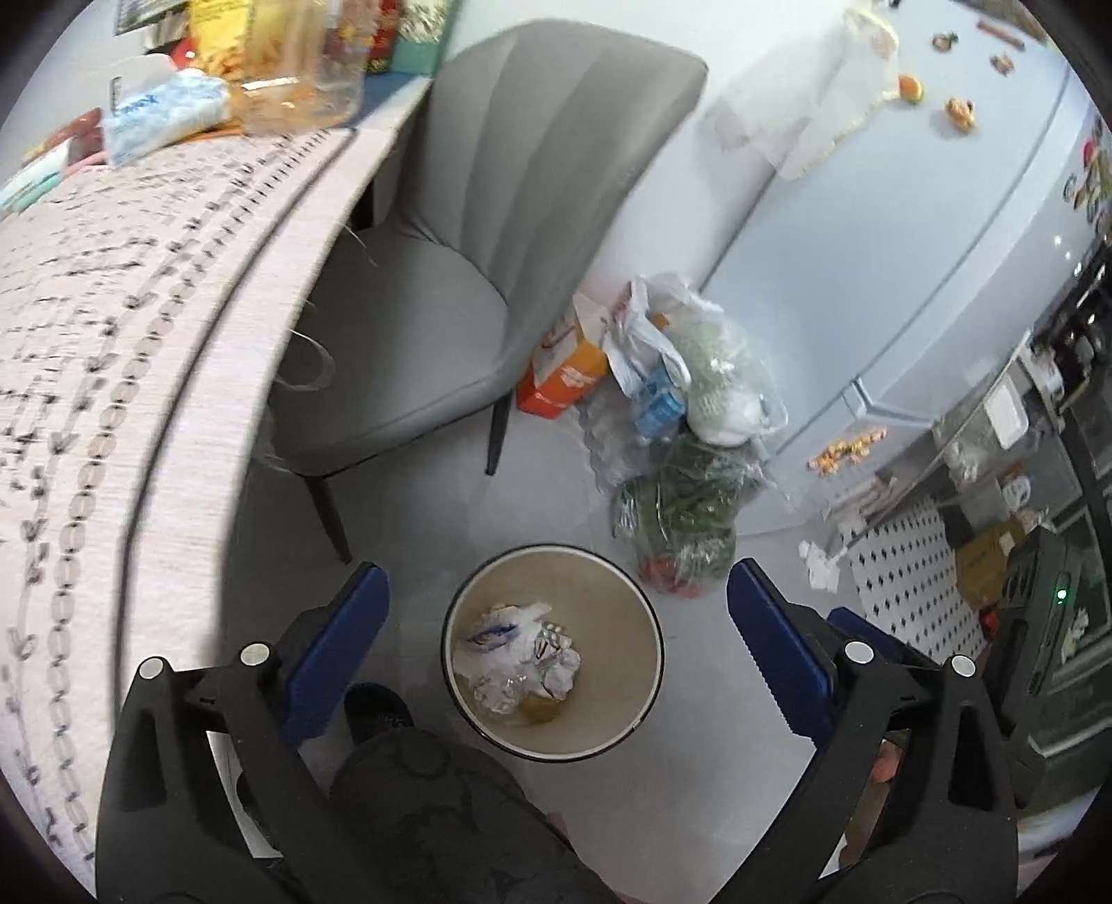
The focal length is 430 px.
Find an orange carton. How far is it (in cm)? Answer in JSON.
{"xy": [569, 362], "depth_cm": 93.9}
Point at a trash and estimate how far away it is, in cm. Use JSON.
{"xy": [519, 663], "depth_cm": 57.2}
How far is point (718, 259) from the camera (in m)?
0.960
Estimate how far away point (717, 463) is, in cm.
75.9
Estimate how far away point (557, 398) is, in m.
1.045
